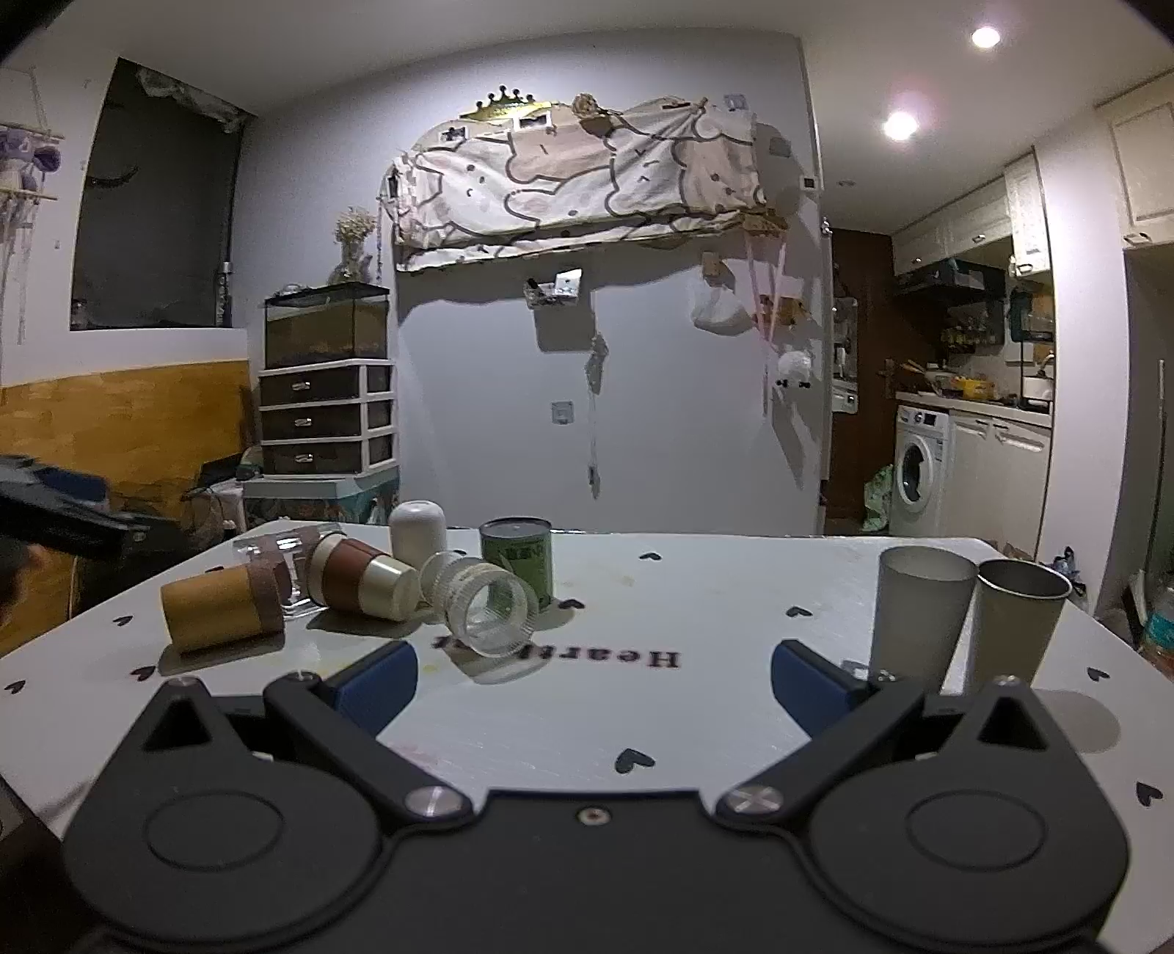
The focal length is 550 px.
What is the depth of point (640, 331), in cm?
128.6
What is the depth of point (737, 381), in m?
1.28
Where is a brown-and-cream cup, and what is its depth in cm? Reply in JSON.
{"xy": [359, 576], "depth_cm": 48.5}
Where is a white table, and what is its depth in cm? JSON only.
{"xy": [734, 610], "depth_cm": 53.4}
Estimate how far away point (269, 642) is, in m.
0.45
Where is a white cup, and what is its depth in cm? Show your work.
Pixel: (415, 530)
Endpoints: (415, 501), (421, 570)
Apparent span = √((421 − 415)² + (570 − 501)²) = 69 px
True span ≈ 7.2 cm
Depth = focal length × true span ÷ apparent span = 550 × 7.2 ÷ 69 = 57.4 cm
